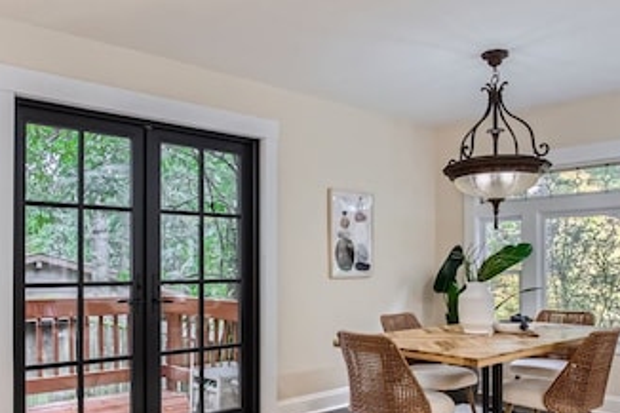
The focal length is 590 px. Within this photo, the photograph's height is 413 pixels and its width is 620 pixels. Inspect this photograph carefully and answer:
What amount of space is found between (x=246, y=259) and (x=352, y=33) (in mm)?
1815

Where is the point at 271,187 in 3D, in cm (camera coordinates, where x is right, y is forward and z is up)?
(-32, 461, 13)

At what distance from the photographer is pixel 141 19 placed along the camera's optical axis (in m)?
3.43

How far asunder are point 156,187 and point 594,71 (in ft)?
10.5

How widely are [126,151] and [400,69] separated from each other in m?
2.01

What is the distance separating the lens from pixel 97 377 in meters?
3.60

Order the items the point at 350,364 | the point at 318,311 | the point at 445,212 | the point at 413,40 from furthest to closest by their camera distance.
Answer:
the point at 445,212 > the point at 318,311 > the point at 413,40 > the point at 350,364

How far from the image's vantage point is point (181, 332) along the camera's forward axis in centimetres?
408

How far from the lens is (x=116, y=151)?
3.84m

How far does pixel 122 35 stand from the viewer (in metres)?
3.63

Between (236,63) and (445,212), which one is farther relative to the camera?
(445,212)

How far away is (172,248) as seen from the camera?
13.3 feet

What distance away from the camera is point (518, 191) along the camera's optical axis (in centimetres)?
360

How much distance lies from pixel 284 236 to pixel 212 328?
944 millimetres

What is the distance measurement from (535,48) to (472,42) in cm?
44

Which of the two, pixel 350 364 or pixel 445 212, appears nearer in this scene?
pixel 350 364

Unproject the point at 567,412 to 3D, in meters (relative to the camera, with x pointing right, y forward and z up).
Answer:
(1.41, 3.27, -1.14)

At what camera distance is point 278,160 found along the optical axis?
4.71 meters

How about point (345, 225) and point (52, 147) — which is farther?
point (345, 225)

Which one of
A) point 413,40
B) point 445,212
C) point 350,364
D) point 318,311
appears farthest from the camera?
point 445,212

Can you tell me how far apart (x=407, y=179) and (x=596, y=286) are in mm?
1894

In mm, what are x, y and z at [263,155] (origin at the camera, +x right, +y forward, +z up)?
(-376, 4617, 380)

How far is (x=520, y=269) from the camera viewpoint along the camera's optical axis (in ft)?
18.3
